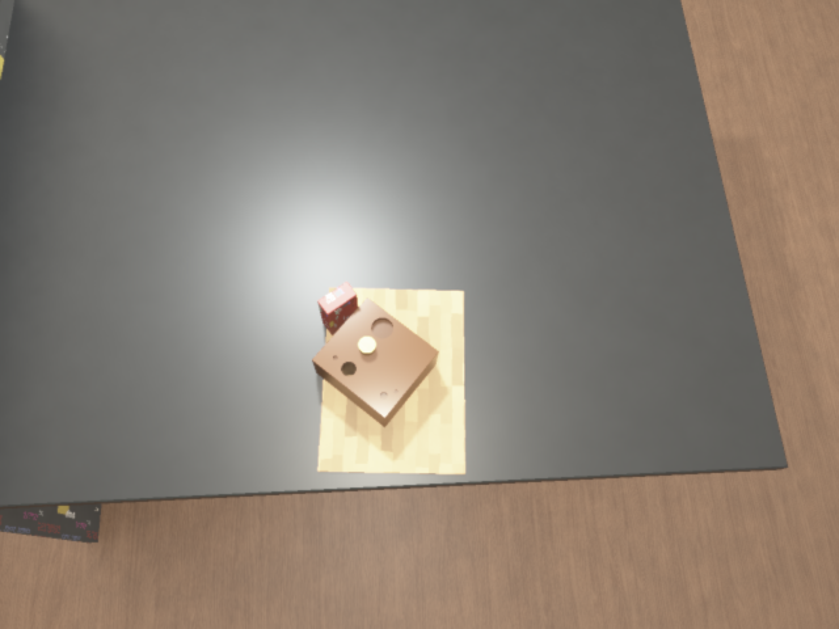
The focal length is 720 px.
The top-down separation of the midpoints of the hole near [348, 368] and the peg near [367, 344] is 3.9 cm.
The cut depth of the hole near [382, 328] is 0.9 cm.
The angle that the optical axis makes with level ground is 69 deg.
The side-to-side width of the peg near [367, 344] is 2.3 cm.
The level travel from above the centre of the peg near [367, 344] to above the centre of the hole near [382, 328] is 3.6 cm.
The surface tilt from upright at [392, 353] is 90 deg.
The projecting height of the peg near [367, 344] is 1.5 cm.
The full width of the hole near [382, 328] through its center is 3.1 cm.
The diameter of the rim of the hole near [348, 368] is 2.1 cm.
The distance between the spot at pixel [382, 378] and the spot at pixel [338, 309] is 11.2 cm.
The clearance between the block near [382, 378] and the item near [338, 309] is 0.6 cm.
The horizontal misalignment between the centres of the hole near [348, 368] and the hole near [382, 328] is 7.4 cm.
